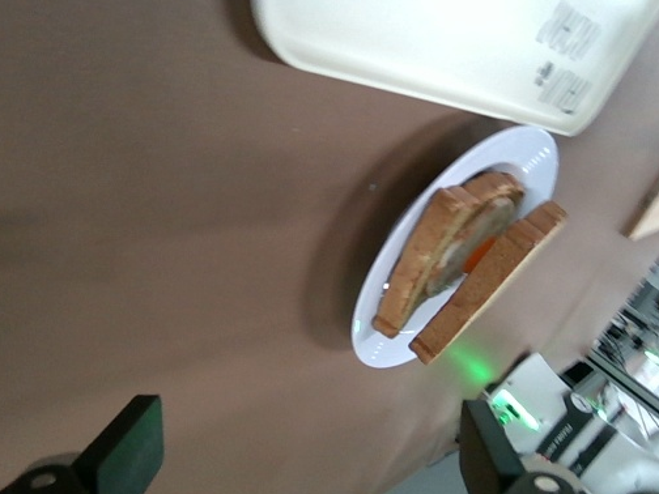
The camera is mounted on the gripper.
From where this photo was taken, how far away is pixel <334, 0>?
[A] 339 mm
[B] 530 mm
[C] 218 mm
C
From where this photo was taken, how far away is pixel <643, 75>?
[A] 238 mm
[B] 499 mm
B
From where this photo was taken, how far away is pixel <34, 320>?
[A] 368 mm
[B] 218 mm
B
